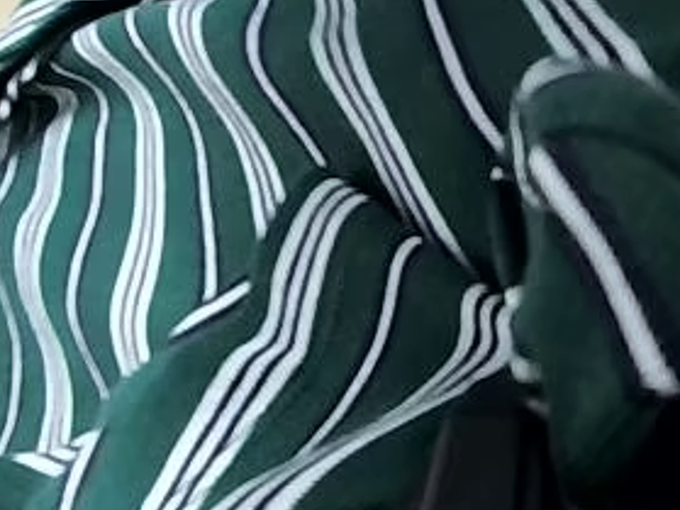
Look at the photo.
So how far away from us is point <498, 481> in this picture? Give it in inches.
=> 2.4
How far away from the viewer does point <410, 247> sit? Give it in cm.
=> 13.4
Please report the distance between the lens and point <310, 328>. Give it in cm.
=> 13.1
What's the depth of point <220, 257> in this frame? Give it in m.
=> 0.165
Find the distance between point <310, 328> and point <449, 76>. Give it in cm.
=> 5.7
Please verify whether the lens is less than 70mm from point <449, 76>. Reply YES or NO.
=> NO
